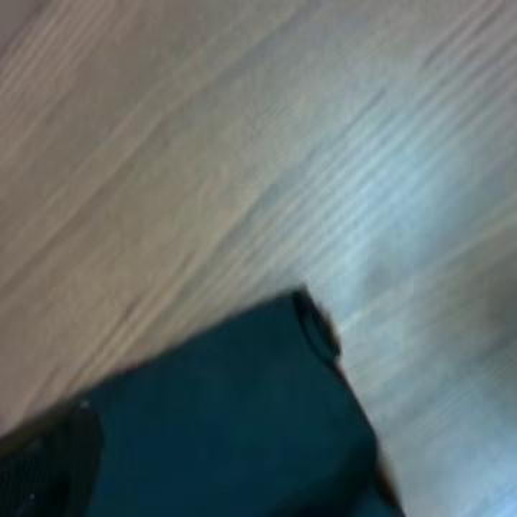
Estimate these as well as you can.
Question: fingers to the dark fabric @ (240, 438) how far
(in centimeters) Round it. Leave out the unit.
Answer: 31

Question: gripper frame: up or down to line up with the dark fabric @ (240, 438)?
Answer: down

